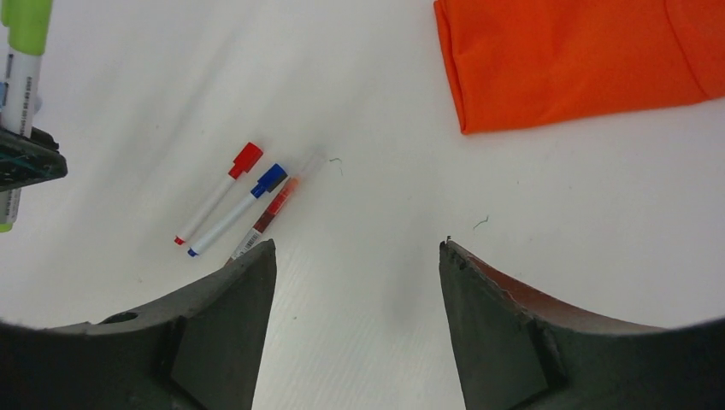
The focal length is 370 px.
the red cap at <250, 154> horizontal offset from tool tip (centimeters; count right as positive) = -9.3
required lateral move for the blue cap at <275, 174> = left
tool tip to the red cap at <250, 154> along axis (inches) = 6.0
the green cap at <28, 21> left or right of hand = left
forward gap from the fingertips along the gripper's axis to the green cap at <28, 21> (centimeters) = 6.2
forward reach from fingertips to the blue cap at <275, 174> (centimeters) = 13.5
